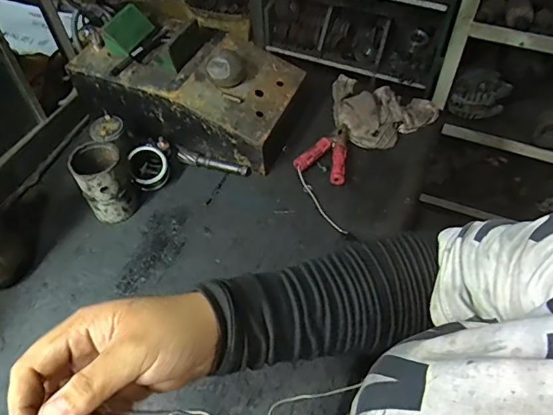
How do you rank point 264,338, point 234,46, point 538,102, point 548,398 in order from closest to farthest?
point 548,398
point 264,338
point 234,46
point 538,102

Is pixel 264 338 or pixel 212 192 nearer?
pixel 264 338

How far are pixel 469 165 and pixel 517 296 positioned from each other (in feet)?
3.857

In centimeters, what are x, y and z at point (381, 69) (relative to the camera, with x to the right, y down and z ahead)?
(34.9, -46.0, 151.6)

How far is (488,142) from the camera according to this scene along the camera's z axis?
1.280m

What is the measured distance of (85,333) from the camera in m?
0.259

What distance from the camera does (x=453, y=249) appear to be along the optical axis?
34.8 centimetres

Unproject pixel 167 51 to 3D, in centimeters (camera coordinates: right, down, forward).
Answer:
(-16.4, -23.3, 68.5)

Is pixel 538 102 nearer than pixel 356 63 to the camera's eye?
Yes

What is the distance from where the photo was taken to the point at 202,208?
2.303 feet

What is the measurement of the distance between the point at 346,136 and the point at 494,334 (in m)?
0.543

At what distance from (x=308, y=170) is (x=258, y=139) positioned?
9.7cm

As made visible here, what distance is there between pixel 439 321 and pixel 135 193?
50.7cm

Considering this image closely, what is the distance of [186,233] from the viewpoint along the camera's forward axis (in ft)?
2.221

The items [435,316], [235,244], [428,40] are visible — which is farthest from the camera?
[428,40]

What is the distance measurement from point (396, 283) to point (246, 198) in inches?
15.38

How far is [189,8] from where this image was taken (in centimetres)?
166.2

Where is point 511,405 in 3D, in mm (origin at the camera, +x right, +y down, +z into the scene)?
(113, 95, 217)

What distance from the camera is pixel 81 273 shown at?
0.644 meters

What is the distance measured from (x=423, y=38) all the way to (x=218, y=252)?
114.0cm

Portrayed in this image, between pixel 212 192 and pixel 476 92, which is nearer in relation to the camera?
pixel 212 192

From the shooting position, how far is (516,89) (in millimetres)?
1197

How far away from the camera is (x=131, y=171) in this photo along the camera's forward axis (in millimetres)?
709
